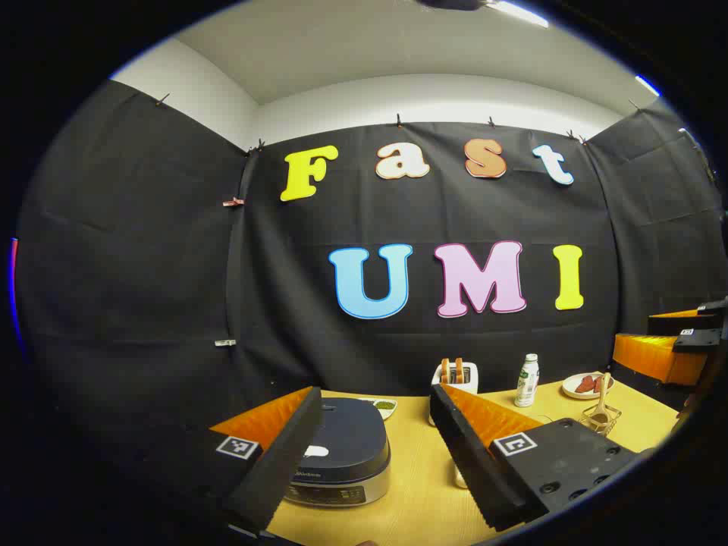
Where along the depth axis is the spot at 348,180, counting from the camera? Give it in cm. 103.0cm
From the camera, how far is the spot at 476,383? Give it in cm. 53.1cm
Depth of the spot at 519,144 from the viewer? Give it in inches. 33.6in
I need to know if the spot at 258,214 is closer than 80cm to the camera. No
